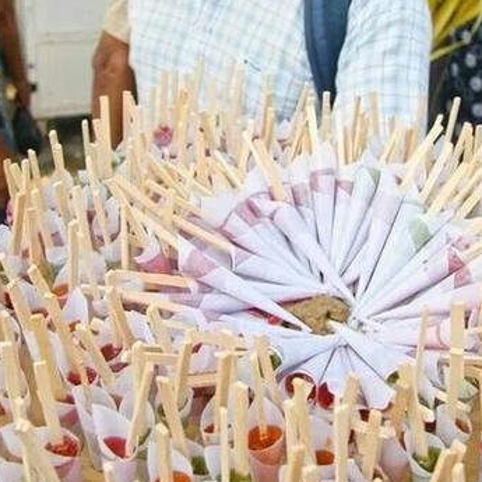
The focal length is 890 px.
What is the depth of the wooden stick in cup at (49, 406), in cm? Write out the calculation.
Edges: (34, 361), (57, 440)
True size ≈ 7.9 cm
Size in pixels = √((57 - 34)² + (440 - 361)²) = 82 px
Depth = focal length · true size / size in pixels = 890 · 7.9 / 82 = 85.7 cm
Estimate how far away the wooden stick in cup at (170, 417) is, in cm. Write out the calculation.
Edges: (161, 376), (181, 451)
True size ≈ 7.1 cm
Size in pixels = √((181 - 161)² + (451 - 376)²) = 78 px
Depth = focal length · true size / size in pixels = 890 · 7.1 / 78 = 81.0 cm
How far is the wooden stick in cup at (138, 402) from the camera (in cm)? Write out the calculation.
Edges: (148, 361), (132, 455)
True size ≈ 9.0 cm
Size in pixels = √((148 - 132)² + (455 - 361)²) = 95 px
Depth = focal length · true size / size in pixels = 890 · 9.0 / 95 = 84.3 cm
